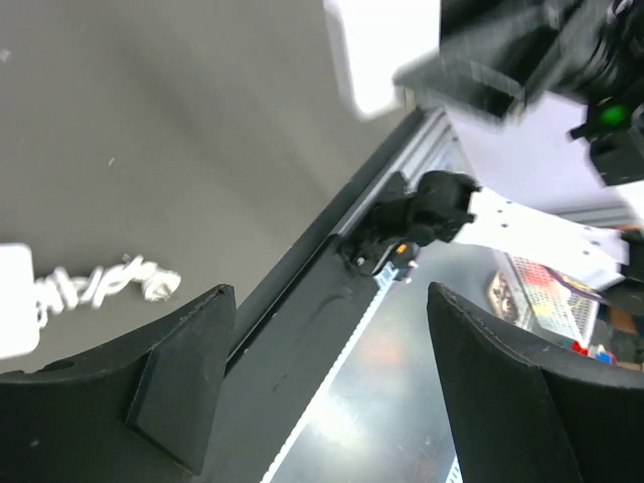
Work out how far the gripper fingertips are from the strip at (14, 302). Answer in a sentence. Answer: Measured from the fingertips, the strip at (14, 302) is 266 mm away.
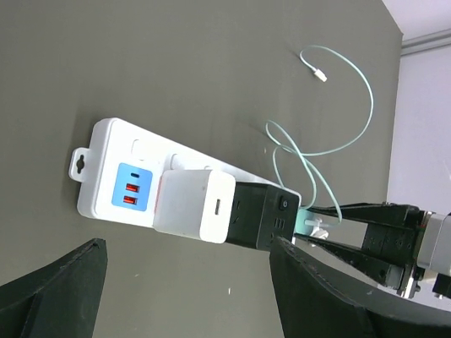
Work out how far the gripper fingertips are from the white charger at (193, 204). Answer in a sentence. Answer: Measured from the fingertips, the white charger at (193, 204) is 101 mm away.
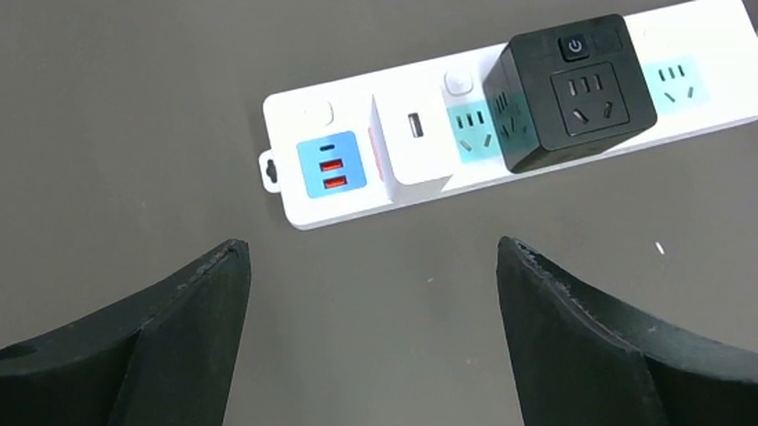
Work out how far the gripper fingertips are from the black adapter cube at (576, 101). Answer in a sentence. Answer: Measured from the fingertips, the black adapter cube at (576, 101) is 152 mm away.
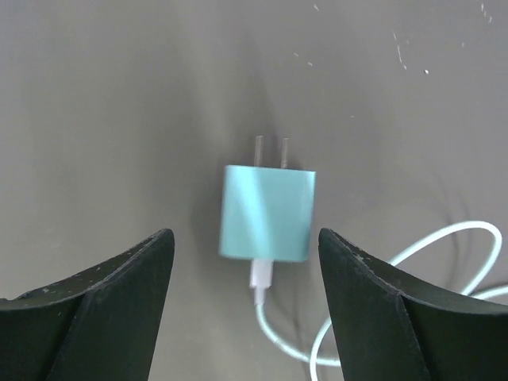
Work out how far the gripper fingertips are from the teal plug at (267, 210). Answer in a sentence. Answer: Measured from the fingertips, the teal plug at (267, 210) is 20 mm away.
